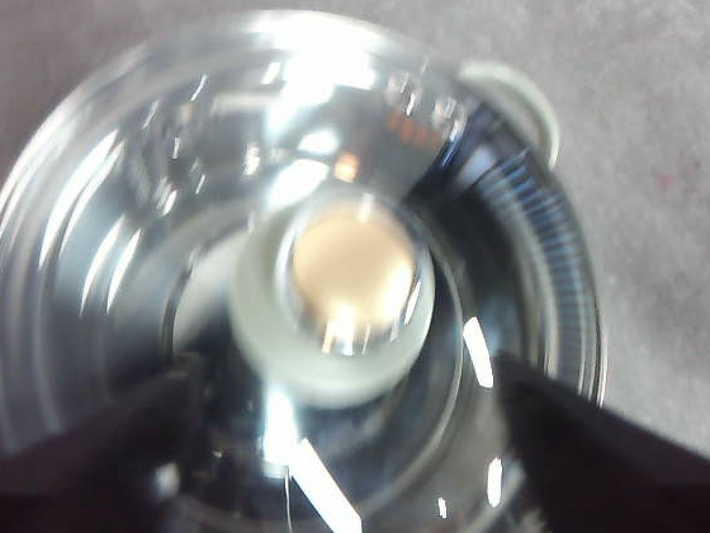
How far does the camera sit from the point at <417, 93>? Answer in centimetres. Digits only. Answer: 25.6
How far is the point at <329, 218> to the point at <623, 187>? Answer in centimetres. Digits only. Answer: 34.0
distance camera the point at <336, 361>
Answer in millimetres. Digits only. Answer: 179
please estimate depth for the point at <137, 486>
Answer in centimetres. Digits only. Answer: 9.8
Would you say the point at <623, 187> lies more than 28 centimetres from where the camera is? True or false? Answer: True.
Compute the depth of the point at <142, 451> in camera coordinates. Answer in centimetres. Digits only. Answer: 9.9
